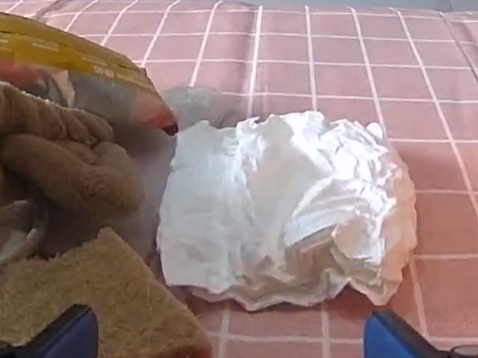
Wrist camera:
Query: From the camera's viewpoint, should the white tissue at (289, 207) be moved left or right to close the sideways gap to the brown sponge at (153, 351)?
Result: left
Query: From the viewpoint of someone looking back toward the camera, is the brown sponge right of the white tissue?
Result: yes
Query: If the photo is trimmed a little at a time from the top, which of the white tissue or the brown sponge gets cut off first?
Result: the white tissue
